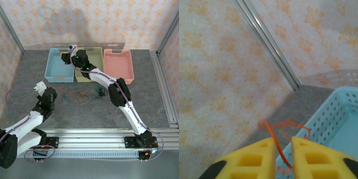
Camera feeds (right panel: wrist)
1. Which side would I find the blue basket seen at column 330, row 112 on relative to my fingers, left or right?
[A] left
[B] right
[B]
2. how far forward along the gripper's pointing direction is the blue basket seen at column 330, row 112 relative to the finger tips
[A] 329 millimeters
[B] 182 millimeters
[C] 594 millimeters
[B]
